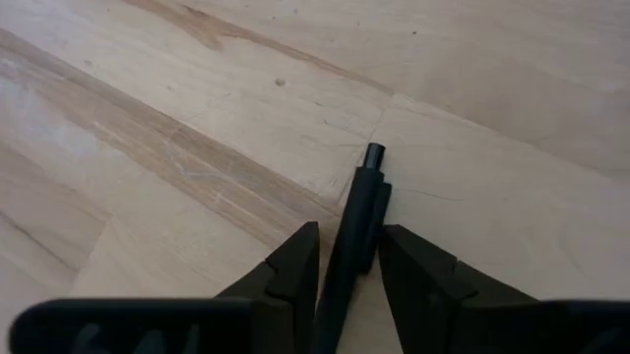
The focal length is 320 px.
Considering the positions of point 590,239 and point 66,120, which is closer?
point 590,239

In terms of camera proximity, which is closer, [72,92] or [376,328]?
[376,328]

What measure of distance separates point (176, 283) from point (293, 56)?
0.232ft

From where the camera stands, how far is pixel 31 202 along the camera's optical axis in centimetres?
9.5

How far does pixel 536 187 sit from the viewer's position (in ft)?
0.256

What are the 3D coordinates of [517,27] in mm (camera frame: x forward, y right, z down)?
(84, 53, -40)

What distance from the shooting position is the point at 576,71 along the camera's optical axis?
0.080m

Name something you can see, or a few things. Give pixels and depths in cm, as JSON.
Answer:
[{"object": "black pen", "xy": [356, 218], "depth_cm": 8.0}]

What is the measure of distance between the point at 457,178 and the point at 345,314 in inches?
1.74

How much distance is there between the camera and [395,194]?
0.270ft

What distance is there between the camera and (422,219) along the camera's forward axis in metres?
0.080

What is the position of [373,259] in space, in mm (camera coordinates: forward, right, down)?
(81, 14, 20)

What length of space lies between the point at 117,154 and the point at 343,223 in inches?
2.71

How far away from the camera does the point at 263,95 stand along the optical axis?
0.295 ft

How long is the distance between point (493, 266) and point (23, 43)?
15.4 cm

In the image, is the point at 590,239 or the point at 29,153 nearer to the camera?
the point at 590,239

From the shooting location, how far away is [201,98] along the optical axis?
0.303 feet

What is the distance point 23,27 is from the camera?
0.103 m
